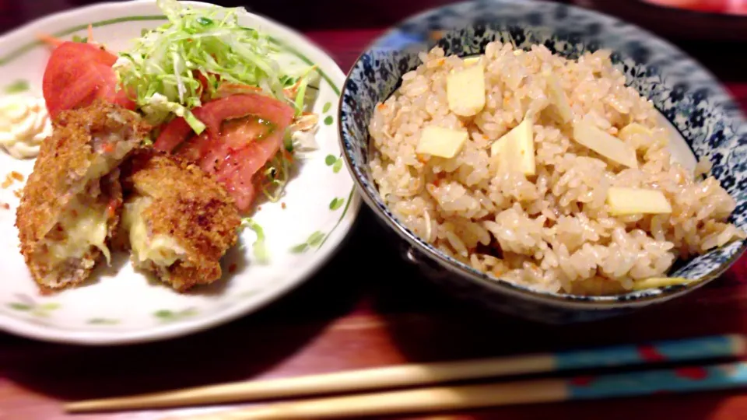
Q: Depth check: which is nearer the camera, the tomato slice at <233, 140> or the breaded croquette at <76, 193>? Tell me briefly.
A: The nearer one is the breaded croquette.
